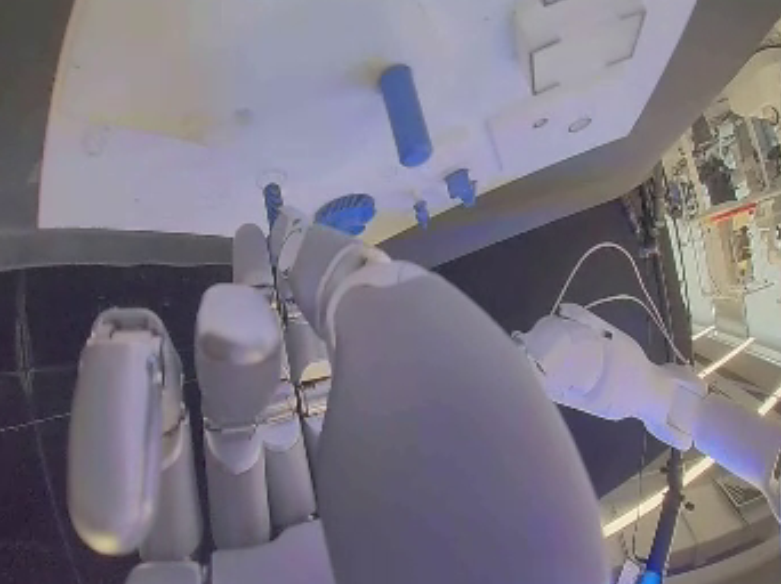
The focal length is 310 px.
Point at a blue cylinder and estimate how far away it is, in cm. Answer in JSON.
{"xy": [398, 90], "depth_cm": 13.0}
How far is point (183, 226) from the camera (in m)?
0.221
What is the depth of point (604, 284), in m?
0.650
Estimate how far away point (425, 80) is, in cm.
15.4
